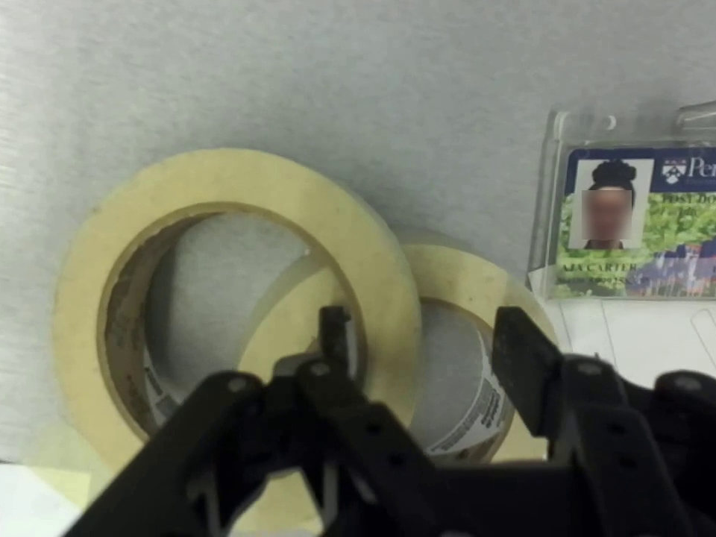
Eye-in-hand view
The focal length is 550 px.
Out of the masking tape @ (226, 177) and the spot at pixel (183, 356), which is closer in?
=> The masking tape @ (226, 177)
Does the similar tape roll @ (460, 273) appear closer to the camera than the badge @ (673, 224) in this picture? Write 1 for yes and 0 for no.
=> 1
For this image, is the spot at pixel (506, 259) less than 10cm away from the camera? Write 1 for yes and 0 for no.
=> 0
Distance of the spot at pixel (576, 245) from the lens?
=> About 20.4cm
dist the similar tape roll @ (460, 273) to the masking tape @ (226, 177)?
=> About 7.9cm
